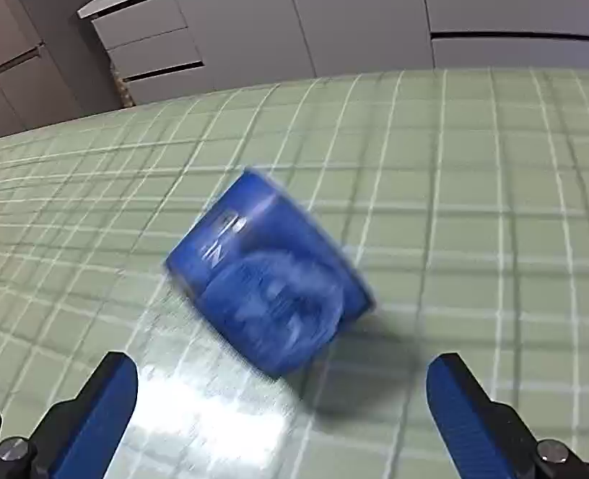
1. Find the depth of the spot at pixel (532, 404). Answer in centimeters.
Somewhere near 14.6 cm.
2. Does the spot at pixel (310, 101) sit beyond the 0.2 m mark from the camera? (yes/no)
yes
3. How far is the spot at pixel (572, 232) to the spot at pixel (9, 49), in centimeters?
Estimated: 199.9 cm.
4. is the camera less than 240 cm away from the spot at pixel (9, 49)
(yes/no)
yes
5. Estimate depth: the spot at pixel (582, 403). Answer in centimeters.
Close to 13.8 cm.
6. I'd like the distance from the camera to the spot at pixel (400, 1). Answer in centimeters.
The depth is 120.2 cm.
